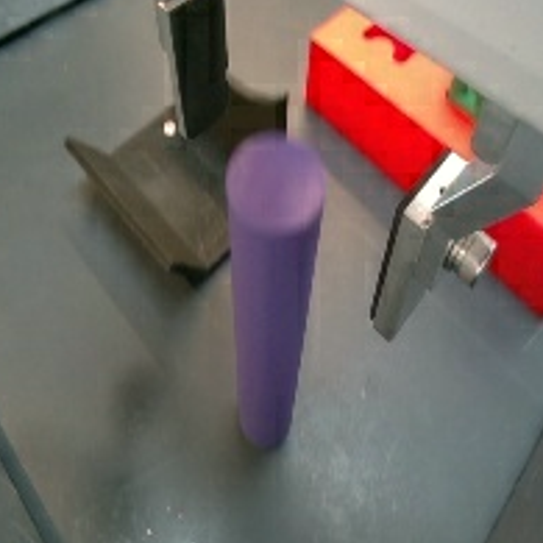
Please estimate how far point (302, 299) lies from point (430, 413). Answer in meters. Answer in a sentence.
Measured in 3D, the distance from point (302, 299) to point (430, 413) is 0.146 meters.
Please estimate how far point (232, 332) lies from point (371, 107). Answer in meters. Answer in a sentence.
Measured in 3D, the distance from point (232, 332) to point (371, 107) is 0.167 meters.
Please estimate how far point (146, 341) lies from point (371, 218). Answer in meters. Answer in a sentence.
Measured in 3D, the distance from point (146, 341) to point (371, 218) is 0.177 meters.
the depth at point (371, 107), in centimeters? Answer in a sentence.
The estimated depth of point (371, 107) from the camera is 33.2 centimeters.
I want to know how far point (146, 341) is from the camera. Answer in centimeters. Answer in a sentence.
Along the camera's viewing axis, point (146, 341) is 28.2 centimeters out.
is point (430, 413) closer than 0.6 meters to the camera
yep
